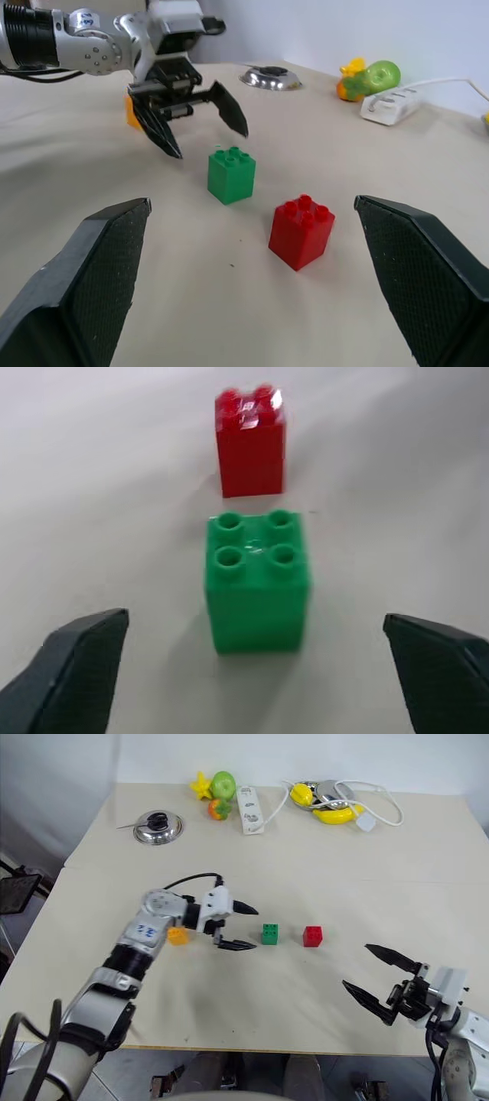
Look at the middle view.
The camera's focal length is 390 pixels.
1. I'm curious how long the red cube at pixel [250, 444] is.
5.1 centimetres end to end.
2. Does the red cube at pixel [250, 444] measure less than 6.9 centimetres from side to side?
yes
3. Estimate how far from the lens the green cube at pixel [257, 585] is.
The depth is 11.9 centimetres.
